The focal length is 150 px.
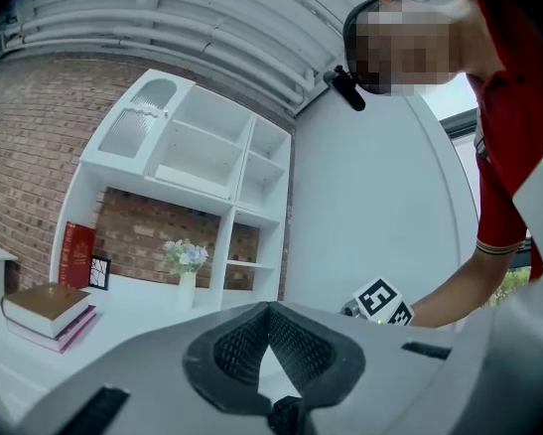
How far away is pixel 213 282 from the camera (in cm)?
65.9

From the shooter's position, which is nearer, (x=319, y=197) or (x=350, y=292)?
(x=350, y=292)

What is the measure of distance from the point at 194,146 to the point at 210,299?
2.743ft

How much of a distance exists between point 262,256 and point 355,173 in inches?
32.86

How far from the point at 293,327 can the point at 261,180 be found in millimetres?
1061

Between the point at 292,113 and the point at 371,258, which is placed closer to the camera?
the point at 371,258

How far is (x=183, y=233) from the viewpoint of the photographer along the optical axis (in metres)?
0.808

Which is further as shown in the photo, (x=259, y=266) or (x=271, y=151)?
(x=271, y=151)

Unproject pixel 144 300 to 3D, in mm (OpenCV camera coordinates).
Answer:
(-616, 394, 523)

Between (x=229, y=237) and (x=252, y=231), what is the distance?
432mm

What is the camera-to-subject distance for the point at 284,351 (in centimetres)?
7.6

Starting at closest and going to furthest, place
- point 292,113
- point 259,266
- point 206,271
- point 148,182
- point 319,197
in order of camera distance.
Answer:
point 148,182 → point 259,266 → point 206,271 → point 319,197 → point 292,113

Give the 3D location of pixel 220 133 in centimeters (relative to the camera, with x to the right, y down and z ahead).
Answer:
(-36.6, -62.5, 100.3)

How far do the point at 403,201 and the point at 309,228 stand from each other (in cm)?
66.5

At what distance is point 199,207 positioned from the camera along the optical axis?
0.771m

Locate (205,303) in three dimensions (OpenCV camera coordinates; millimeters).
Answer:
(-354, 464, 692)

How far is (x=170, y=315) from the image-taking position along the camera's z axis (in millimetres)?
470

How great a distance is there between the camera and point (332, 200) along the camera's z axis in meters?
1.050

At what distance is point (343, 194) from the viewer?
98.1 cm

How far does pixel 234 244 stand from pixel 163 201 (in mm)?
522

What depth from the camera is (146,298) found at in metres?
0.538

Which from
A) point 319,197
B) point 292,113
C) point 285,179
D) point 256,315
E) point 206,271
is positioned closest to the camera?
point 256,315

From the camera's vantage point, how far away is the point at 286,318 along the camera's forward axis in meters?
0.082
